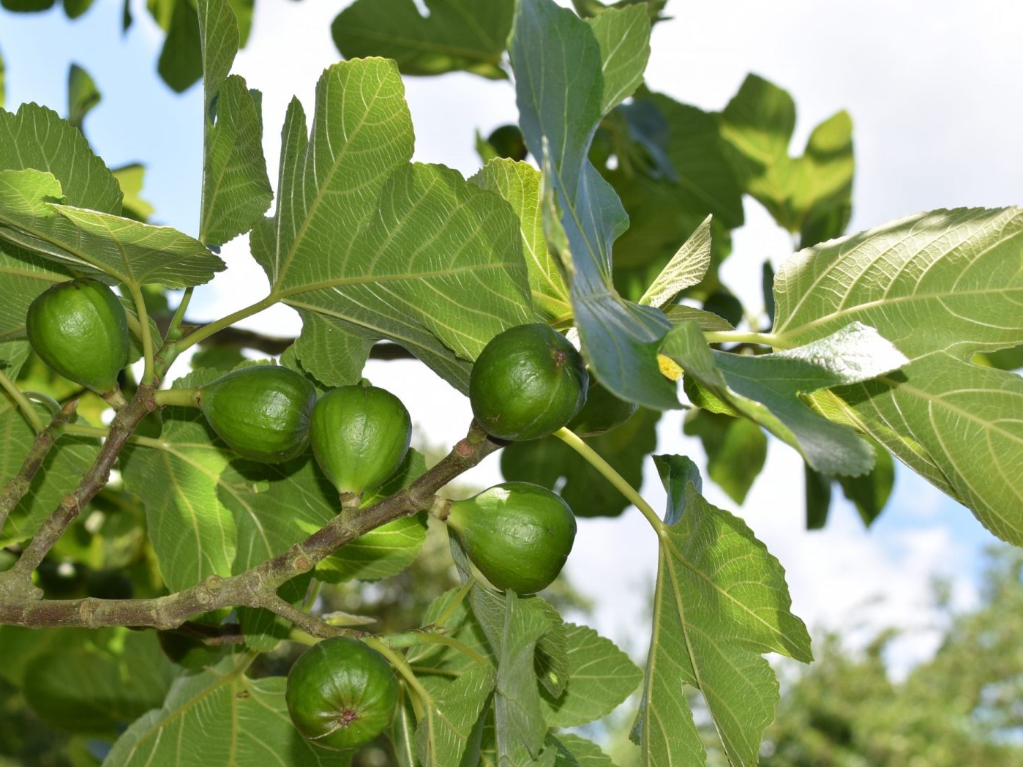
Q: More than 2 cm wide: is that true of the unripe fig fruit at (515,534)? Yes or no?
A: Yes
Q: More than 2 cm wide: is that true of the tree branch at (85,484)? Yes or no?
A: No
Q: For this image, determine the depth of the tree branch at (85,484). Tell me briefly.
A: Approximately 52.9 cm.
